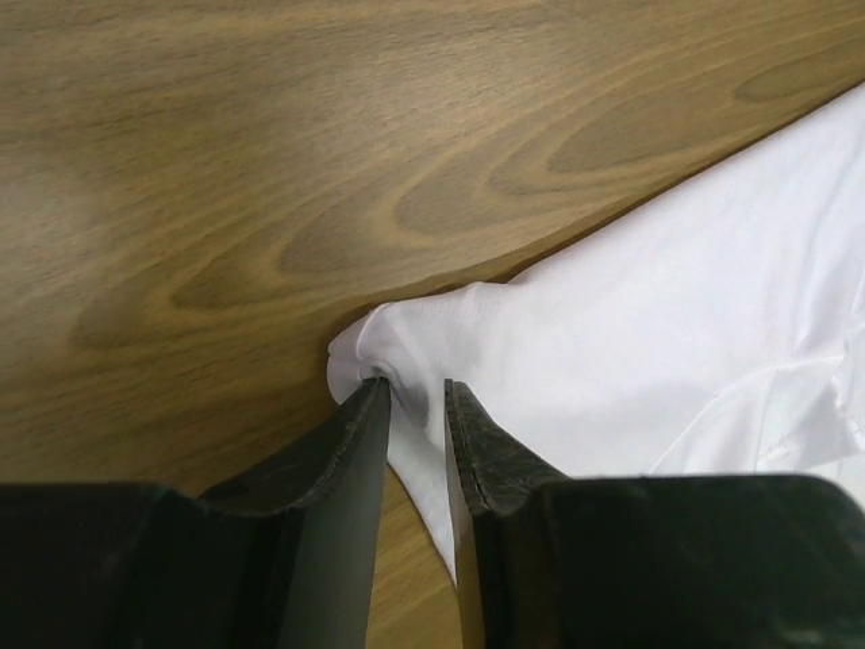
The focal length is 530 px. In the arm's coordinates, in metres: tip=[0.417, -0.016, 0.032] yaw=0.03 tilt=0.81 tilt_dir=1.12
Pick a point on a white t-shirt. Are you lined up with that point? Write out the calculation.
White t-shirt: at (649, 352)
Going straight down, the gripper lands at: (402, 381)
Error right in the picture ~ 0.106 m
Error up in the picture ~ -0.004 m
Picture right, in the arm's axes = (cos(yaw), sin(yaw)) = (cos(0.03), sin(0.03)) = (1.000, 0.030)
Picture up, in the arm's axes = (-sin(yaw), cos(yaw)) = (-0.030, 1.000)
Move = error right * picture right + error up * picture up = 0.106 * (1.000, 0.030) + (-0.004) * (-0.030, 1.000) = (0.106, -0.001) m
Goal = tip + move = (0.417, -0.016) + (0.106, -0.001) = (0.523, -0.017) m
Distance to move = sqrt(0.106**2 + (-0.001)**2) = 0.106 m
Lined up (within 0.02 m)? 0.106 >= 0.02, so no
